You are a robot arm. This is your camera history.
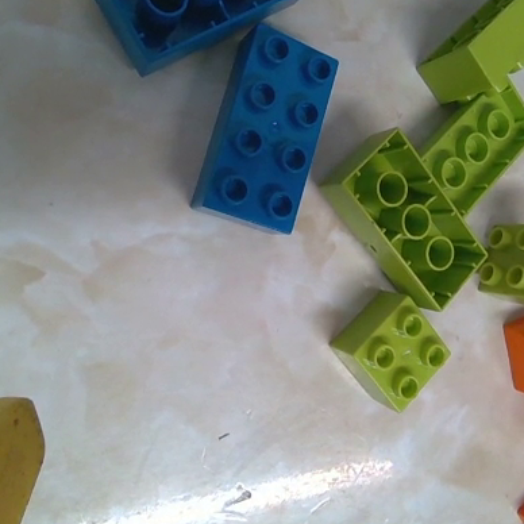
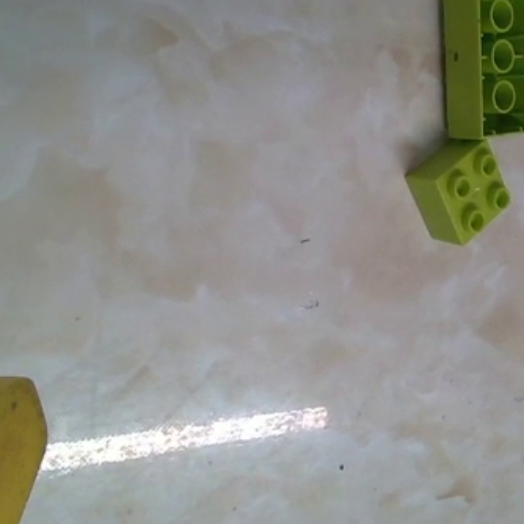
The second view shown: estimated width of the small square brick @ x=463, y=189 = 36 millimetres
